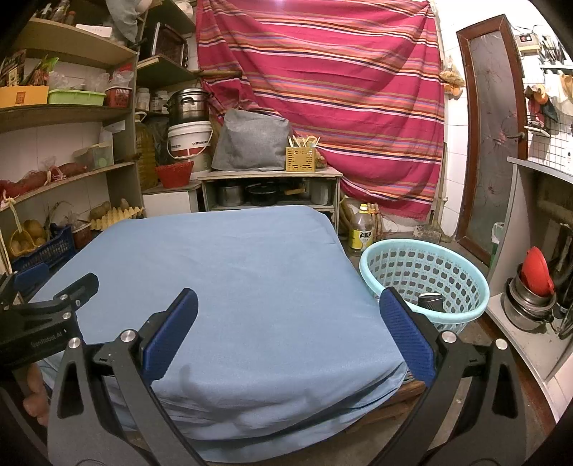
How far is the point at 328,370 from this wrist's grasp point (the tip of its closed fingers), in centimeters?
13.9

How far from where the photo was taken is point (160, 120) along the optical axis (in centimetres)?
122.5

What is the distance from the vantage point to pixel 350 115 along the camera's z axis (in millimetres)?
1324

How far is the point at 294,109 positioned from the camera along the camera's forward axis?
4.335ft

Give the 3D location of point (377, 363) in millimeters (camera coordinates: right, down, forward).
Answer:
(101, 149, 196)

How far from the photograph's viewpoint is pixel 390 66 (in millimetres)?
1136

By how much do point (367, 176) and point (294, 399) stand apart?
151.5cm

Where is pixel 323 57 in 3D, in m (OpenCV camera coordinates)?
(0.244, -1.117, 1.117)

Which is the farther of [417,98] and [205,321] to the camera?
[417,98]

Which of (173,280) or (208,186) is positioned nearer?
(173,280)

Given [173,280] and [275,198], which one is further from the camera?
[275,198]

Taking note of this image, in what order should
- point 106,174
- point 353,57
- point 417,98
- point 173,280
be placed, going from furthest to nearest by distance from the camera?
point 417,98 → point 353,57 → point 106,174 → point 173,280

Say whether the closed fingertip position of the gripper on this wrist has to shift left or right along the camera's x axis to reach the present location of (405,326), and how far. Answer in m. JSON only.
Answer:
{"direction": "right", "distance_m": 0.049}

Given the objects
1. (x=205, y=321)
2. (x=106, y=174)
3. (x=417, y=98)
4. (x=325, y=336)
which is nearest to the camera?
(x=325, y=336)

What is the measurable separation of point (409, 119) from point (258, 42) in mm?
1213

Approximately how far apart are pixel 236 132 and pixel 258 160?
0.207 meters

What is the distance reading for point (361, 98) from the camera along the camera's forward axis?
50.16 inches

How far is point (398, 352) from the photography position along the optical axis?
20.3 centimetres

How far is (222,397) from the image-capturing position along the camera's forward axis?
17.5 centimetres

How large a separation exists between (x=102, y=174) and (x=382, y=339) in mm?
1454

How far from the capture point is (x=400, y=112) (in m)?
1.290

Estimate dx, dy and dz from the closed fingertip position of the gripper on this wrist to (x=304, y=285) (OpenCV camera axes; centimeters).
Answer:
(2.8, 5.4, 21.1)

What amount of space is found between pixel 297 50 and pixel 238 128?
0.700 m

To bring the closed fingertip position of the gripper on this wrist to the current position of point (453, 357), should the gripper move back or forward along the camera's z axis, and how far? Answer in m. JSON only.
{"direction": "back", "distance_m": 0.080}

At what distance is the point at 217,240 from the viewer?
1.647 feet

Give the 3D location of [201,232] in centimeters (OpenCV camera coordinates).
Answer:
(-21.9, 1.0, 54.5)

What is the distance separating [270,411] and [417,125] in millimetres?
1795
